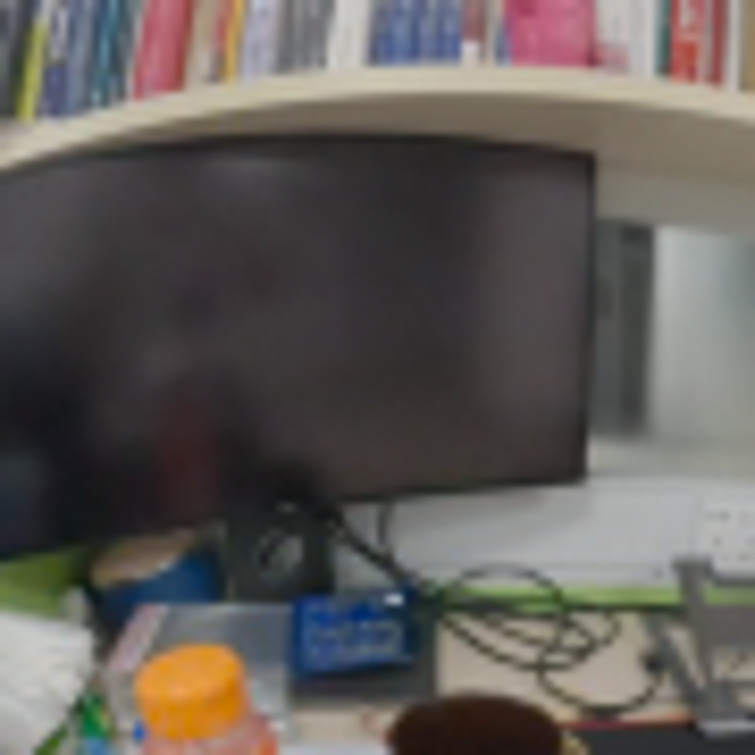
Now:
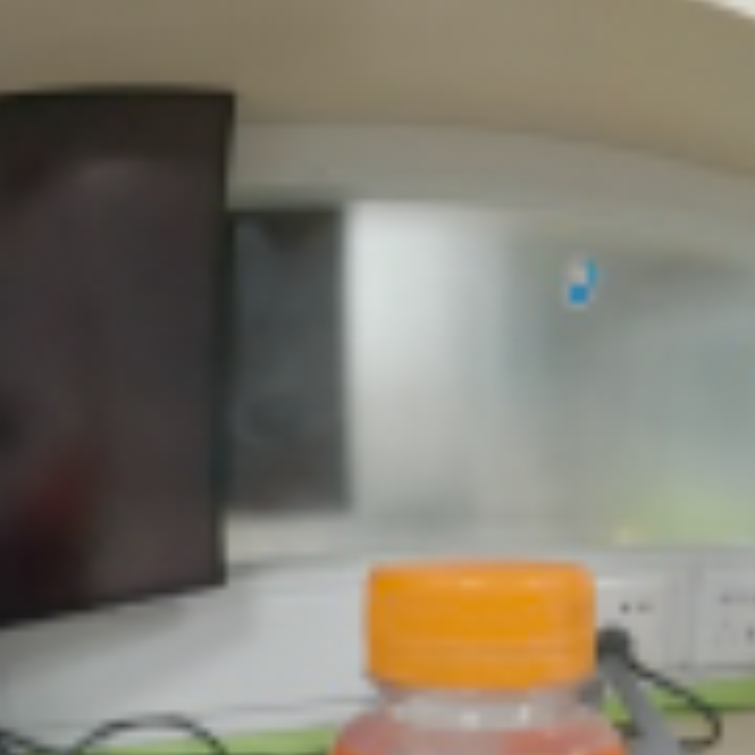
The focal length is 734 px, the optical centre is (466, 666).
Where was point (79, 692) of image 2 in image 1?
[453, 545]
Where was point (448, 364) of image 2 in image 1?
[726, 348]
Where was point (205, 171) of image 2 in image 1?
[583, 211]
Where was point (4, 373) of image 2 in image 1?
[456, 332]
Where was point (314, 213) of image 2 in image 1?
[639, 234]
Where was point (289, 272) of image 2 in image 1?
[622, 274]
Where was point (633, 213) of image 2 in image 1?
out of view
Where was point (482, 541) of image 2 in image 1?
[740, 470]
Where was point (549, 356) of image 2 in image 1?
out of view
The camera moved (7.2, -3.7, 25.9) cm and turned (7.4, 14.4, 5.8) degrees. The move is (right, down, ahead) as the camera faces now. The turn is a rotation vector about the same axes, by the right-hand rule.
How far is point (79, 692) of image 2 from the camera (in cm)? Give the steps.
Match in image 1: (453, 545)
Lens distortion: too large to triangulate
Depth by eye ≈ 47.1 cm
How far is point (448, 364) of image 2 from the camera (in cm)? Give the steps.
Match in image 1: (726, 348)
Lens distortion: too large to triangulate
Depth by eye ≈ 50.1 cm
